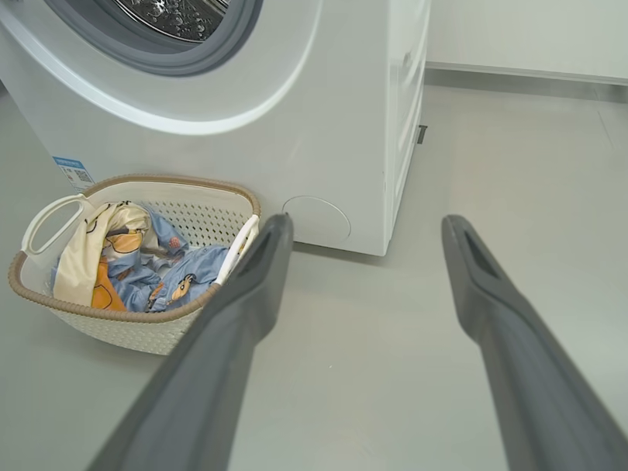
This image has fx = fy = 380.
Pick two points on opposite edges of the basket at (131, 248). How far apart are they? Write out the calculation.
Real span: about 23.7 cm
Endpoints: (82, 332), (174, 177)
Span in the image = sqrt((174 - 82)^2 + (332 - 177)^2) = 180 px
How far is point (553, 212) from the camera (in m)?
0.681
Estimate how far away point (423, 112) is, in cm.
96.7
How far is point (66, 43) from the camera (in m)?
0.483
